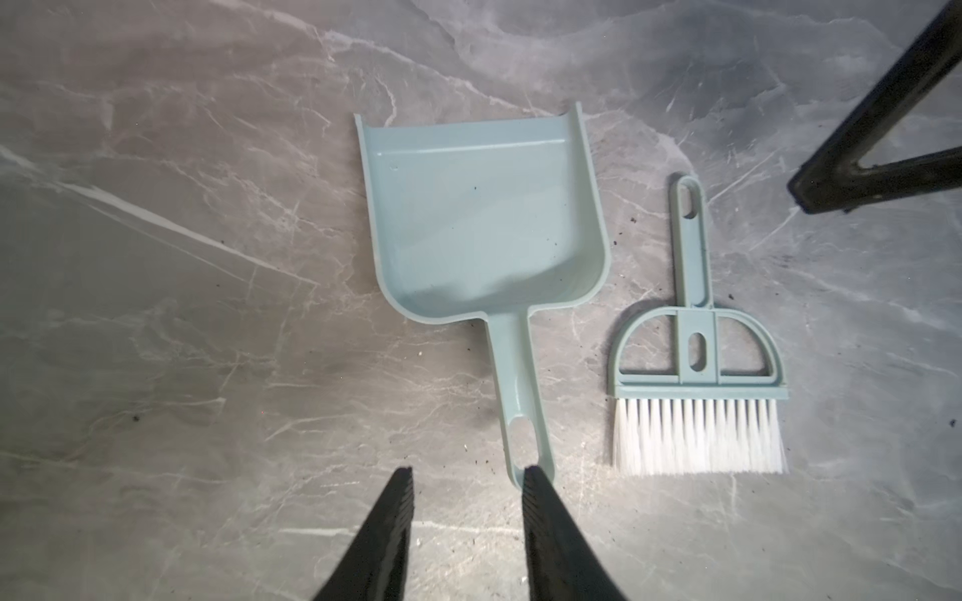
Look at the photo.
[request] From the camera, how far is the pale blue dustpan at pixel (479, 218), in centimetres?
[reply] 19.6
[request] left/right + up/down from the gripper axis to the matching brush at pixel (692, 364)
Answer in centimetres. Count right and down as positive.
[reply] (13.6, 3.9)
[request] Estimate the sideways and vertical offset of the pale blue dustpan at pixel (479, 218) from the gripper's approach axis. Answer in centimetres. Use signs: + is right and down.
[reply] (0.8, -3.7)
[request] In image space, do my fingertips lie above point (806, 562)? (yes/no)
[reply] Yes.
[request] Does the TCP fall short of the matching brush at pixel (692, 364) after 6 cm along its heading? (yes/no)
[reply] Yes.
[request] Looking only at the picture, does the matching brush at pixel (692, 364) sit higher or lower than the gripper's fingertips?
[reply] Higher.
